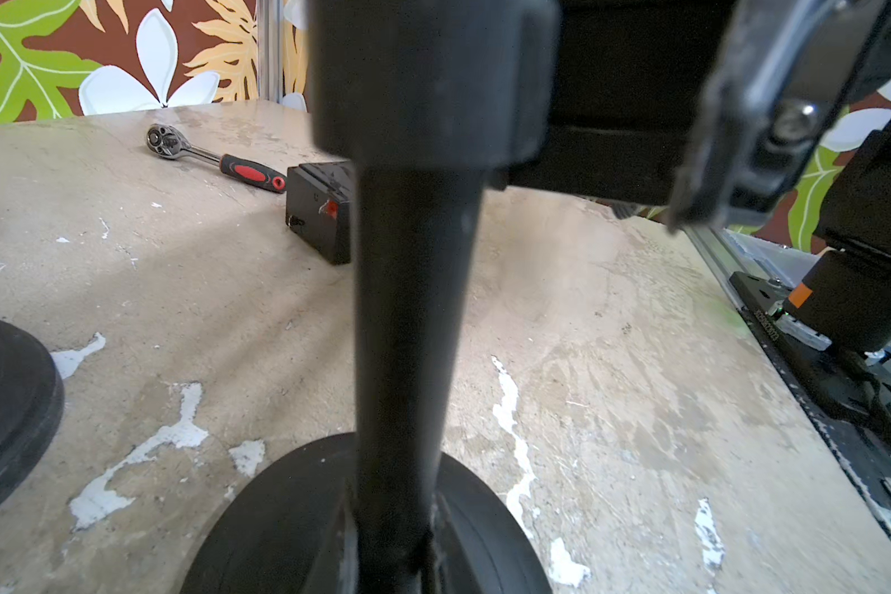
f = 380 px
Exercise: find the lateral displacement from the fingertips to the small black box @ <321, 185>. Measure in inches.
Roughly 2.0 inches to the left.
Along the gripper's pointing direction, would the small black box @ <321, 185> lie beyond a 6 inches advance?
Yes.
